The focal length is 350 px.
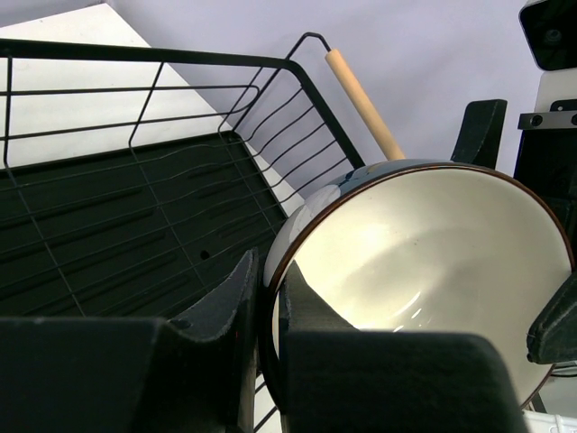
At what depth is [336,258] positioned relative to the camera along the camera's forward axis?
165mm

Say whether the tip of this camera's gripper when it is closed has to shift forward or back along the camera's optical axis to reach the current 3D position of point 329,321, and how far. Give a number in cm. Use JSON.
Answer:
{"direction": "back", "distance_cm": 7.1}

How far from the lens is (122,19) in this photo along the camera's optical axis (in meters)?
0.54

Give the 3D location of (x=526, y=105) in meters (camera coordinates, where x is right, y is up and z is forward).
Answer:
(0.305, 0.145, 0.444)

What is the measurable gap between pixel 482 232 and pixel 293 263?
0.08 meters

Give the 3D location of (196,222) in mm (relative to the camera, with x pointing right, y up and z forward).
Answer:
(-114, -4, 442)

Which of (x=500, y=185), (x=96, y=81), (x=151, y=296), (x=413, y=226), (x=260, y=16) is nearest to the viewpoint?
(x=500, y=185)

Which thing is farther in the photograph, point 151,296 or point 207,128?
point 207,128

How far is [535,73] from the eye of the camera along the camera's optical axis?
0.42 metres

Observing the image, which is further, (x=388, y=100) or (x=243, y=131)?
(x=243, y=131)

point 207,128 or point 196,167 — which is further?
point 207,128

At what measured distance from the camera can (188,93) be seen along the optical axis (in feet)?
1.81

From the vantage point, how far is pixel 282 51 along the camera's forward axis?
51.2 centimetres

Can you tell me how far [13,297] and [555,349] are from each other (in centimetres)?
36.9

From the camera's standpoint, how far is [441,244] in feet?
0.54

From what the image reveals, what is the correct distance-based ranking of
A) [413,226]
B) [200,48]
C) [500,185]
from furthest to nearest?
[200,48] > [413,226] > [500,185]

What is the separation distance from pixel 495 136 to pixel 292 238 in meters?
0.15

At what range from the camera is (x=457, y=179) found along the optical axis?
0.395 ft

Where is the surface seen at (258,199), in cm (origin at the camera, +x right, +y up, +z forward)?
(-4.2, 2.8, 51.4)

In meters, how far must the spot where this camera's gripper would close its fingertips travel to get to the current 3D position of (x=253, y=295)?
0.05

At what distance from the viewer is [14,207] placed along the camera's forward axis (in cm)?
32.3

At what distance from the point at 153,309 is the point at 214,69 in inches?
14.58

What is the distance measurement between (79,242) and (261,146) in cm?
29.8

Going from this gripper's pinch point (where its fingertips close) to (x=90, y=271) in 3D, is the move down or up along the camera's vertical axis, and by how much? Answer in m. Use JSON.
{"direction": "down", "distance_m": 0.034}

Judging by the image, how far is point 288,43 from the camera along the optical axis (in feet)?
1.65

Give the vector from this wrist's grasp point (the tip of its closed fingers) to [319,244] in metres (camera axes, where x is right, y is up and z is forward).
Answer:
(0.020, 0.007, 0.005)

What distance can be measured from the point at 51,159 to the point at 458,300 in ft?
1.30
